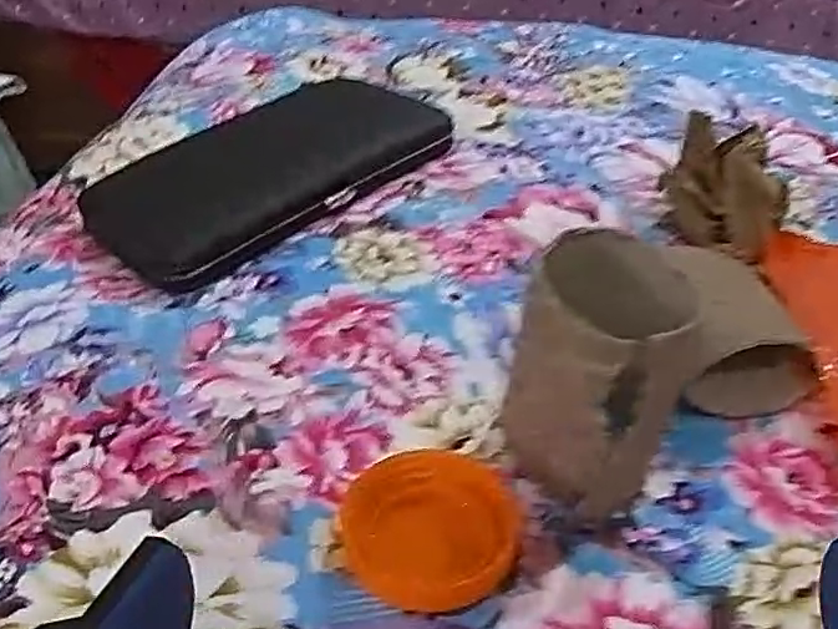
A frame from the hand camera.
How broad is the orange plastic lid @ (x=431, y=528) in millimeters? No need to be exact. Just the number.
43
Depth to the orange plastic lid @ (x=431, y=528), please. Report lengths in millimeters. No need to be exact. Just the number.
170
